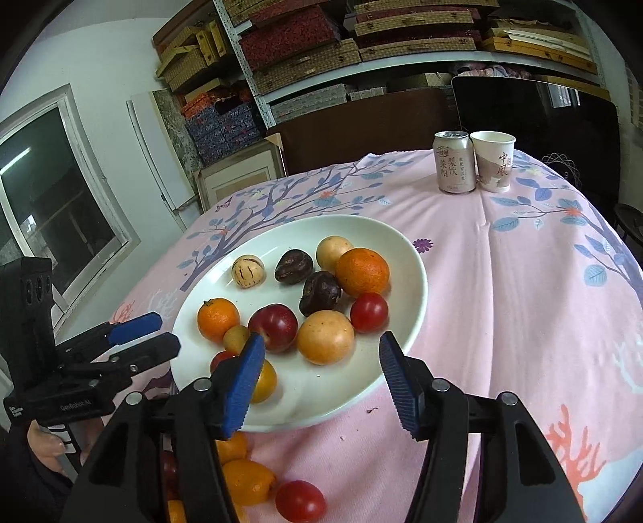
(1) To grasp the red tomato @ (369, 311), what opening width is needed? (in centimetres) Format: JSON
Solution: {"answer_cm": 2.9}
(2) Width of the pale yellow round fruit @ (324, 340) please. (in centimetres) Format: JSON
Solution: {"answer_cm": 4.3}
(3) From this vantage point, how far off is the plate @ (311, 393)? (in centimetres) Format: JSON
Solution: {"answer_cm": 16.5}
